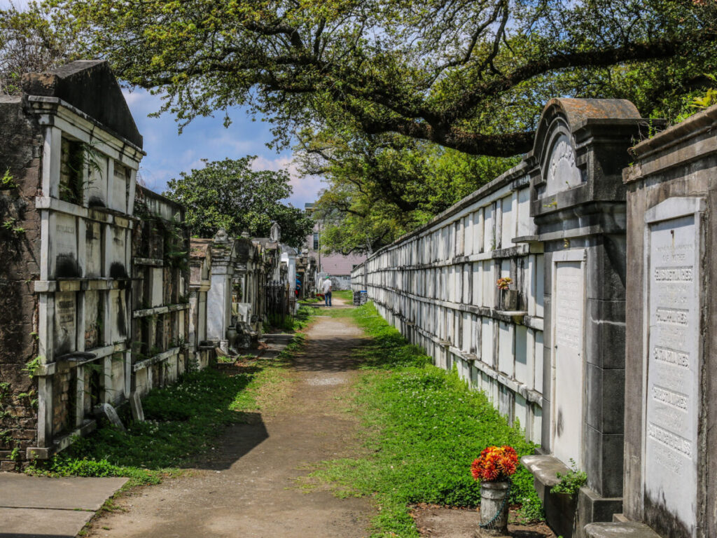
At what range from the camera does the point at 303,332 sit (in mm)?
21234

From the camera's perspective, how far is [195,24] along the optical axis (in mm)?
11031

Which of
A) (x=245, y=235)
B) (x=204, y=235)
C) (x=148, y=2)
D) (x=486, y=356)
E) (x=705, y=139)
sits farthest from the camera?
(x=204, y=235)

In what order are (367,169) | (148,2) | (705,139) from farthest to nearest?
(367,169), (148,2), (705,139)

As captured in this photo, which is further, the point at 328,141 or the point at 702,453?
the point at 328,141

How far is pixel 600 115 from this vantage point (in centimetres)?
437

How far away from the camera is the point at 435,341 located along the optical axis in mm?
11859

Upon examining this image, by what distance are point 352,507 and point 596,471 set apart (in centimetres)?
201

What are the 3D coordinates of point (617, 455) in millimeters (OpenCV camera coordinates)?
(1702, 1227, 4152)

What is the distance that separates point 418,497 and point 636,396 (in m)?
2.17

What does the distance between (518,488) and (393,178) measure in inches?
637

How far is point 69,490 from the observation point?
518cm

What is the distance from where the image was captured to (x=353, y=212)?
1378 inches

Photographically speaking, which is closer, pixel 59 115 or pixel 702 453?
pixel 702 453

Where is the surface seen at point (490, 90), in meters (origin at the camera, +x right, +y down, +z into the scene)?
(2.40, -3.25, 11.47)

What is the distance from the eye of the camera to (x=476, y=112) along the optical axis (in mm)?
12734

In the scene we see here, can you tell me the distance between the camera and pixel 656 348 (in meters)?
3.59

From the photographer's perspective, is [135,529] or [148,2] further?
[148,2]

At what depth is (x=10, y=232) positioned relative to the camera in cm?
566

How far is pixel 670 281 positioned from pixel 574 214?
1.25m

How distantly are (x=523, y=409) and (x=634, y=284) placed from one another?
10.1 feet

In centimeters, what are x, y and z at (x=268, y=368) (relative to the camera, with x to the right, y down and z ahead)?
(-182, 200, 1277)

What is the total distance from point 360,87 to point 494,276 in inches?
231
